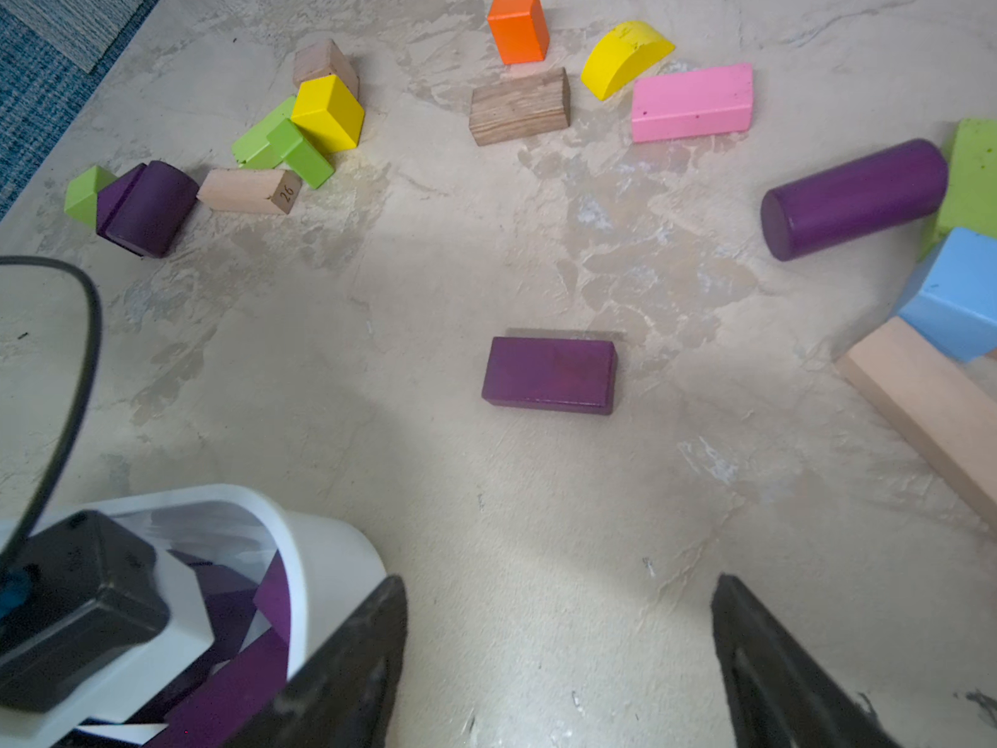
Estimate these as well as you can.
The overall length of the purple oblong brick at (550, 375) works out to 0.060 meters.
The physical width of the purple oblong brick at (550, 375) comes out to 0.031 meters.
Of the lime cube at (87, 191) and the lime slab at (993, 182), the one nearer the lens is the lime slab.
